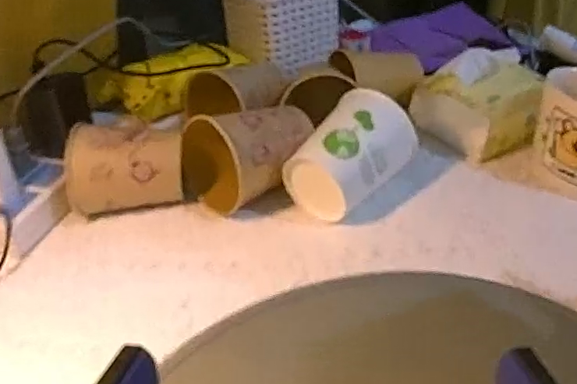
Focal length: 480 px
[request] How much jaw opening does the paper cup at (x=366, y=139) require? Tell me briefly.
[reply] Something like 5.7 cm.
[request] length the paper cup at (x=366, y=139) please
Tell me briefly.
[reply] That's around 10.0 cm.
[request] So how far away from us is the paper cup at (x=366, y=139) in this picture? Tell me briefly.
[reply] Its depth is about 31.5 cm.
